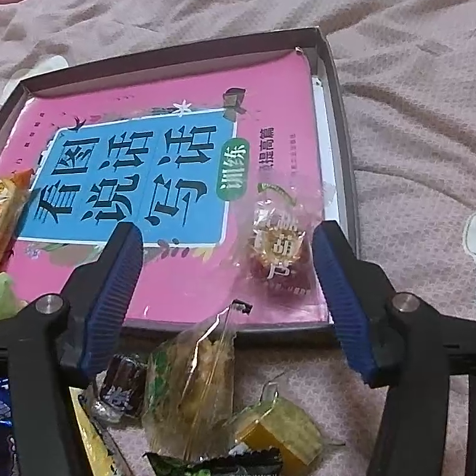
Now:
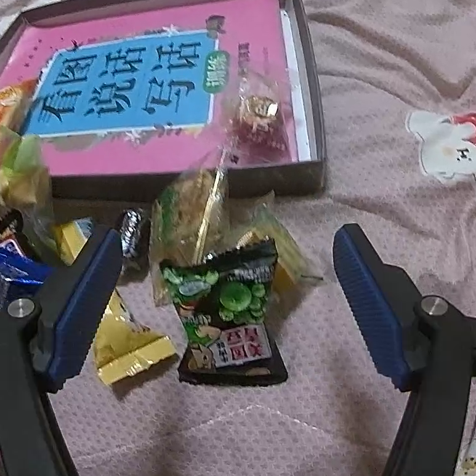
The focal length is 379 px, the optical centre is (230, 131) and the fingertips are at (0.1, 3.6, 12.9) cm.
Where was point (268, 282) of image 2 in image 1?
out of view
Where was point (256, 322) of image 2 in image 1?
out of view
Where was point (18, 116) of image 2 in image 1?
[10, 215]
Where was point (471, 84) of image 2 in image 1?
out of view
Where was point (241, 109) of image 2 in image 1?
[255, 245]
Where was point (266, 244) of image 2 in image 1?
[269, 453]
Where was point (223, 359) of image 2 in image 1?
out of view
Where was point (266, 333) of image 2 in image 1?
out of view
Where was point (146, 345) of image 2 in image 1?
out of view
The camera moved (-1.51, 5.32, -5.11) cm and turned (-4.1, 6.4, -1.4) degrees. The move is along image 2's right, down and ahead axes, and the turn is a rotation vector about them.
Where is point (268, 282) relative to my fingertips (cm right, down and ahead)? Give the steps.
Match in image 1: out of view, so can't triangulate
Depth ≈ 14.4 cm
Right of the camera ≈ 1.5 cm
Down from the camera ≈ 6.1 cm
From the fingertips = (right, down, depth) − fingertips = (1.5, 6.1, 14.4) − (0.1, 3.6, 12.9) = (1.4, 2.5, 1.5) cm
Between the fingers? no
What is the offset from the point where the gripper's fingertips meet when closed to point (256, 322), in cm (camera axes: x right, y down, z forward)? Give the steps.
Match in image 1: out of view, so can't triangulate
Depth ≈ 14.2 cm
Right of the camera ≈ 1.1 cm
Down from the camera ≈ 7.9 cm
From the fingertips = (right, down, depth) − fingertips = (1.1, 7.9, 14.2) − (0.1, 3.6, 12.9) = (1.0, 4.3, 1.3) cm
Between the fingers? no
